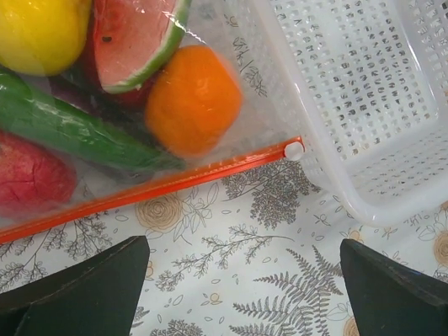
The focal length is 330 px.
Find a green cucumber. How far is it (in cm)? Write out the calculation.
Position in the image: (59, 126)
Edges: (64, 152), (84, 112)
Size in the image = sqrt((84 - 64)**2 + (152 - 112)**2) = 45 px
Real size ~ 2.7 cm
Depth = focal length * real size / size in the image = 330 * 2.7 / 45 = 19.8 cm
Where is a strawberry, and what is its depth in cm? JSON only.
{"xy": [21, 173], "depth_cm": 19.6}
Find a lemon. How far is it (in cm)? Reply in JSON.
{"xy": [34, 34], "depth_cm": 16.8}
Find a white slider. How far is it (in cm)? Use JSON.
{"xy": [294, 151], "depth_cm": 26.2}
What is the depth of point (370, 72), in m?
0.353
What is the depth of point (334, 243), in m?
0.334
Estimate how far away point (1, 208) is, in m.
0.202
